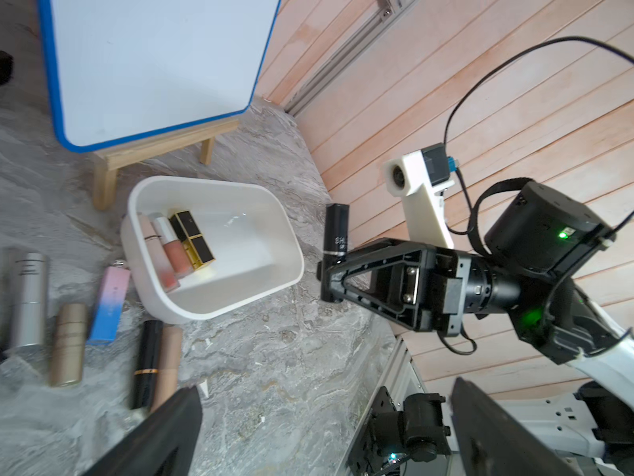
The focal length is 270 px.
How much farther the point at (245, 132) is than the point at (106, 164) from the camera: 33.0 centimetres.
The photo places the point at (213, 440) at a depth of 29.6 centimetres.
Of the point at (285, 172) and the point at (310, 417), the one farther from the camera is the point at (285, 172).
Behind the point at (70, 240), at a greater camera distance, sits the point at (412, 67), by 38.9 centimetres.
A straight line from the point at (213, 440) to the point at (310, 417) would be 16.1 centimetres long.
